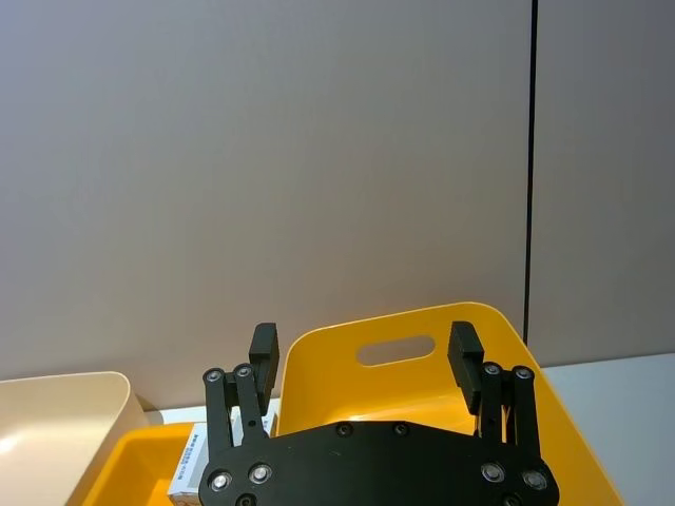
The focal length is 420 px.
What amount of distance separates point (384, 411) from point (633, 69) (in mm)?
374

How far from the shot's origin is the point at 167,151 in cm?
34.5

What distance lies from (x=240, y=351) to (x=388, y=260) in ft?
0.65

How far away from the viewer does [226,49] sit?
301 millimetres

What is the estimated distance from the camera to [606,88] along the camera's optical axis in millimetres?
303

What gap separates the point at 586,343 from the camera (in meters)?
0.44

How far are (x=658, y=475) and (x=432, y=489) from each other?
36.5 cm

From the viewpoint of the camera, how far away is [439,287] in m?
0.41

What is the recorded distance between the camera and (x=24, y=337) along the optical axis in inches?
18.40

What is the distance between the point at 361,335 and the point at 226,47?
0.27m

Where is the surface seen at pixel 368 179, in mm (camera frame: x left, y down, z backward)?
(-25, -62, -350)

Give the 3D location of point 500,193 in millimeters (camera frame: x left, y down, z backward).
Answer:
(-137, -51, -351)

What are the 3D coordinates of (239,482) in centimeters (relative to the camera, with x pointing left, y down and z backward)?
(2.6, 6.0, -10.8)

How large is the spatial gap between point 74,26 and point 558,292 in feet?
1.53

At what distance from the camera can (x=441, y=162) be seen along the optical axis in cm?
34.0

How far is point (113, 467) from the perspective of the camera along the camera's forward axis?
14.57 inches

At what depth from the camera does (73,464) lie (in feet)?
1.53

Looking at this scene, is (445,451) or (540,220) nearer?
(445,451)

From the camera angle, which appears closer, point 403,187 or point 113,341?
point 403,187

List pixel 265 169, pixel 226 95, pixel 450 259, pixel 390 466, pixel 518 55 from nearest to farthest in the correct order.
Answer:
pixel 390 466, pixel 518 55, pixel 226 95, pixel 265 169, pixel 450 259

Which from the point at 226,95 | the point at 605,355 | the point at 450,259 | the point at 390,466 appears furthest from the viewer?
the point at 605,355

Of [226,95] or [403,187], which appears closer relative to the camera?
[226,95]

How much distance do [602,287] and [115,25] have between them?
0.47 metres
